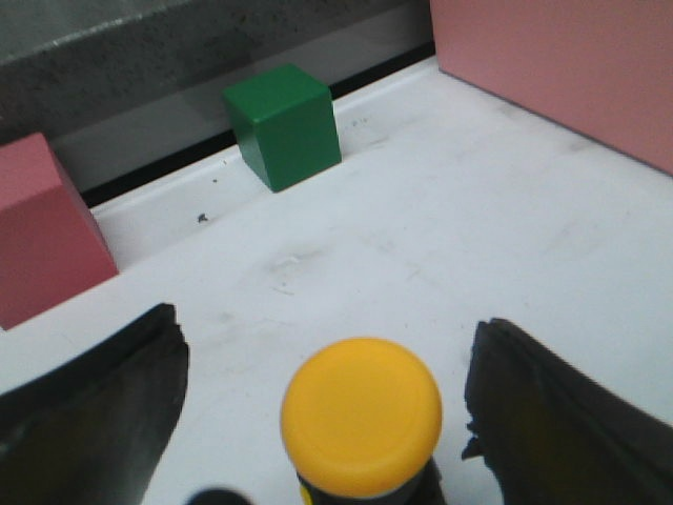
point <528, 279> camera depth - 9.2 inches
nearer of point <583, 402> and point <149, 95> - point <583, 402>
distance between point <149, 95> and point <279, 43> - 3.4 inches
